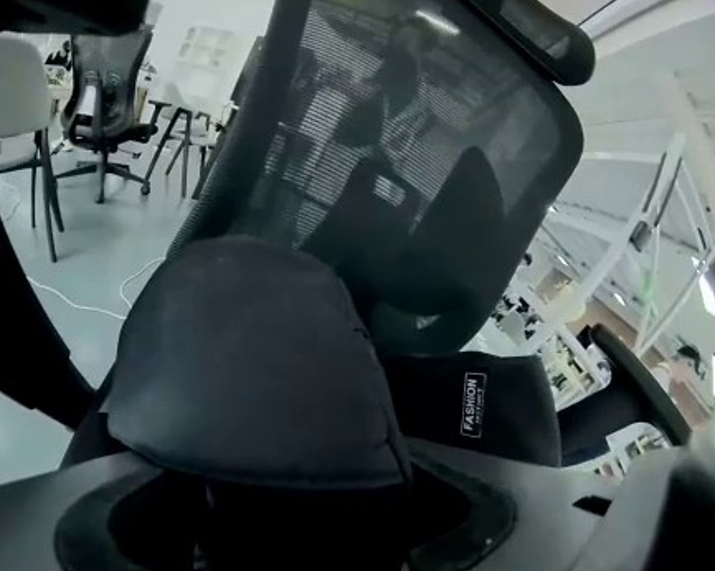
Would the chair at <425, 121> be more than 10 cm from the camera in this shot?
yes
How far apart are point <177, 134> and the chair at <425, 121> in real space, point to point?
190.1 cm
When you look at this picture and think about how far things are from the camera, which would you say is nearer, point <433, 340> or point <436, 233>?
point <436, 233>
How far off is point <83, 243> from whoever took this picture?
70.1 cm
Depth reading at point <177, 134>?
135.3 cm
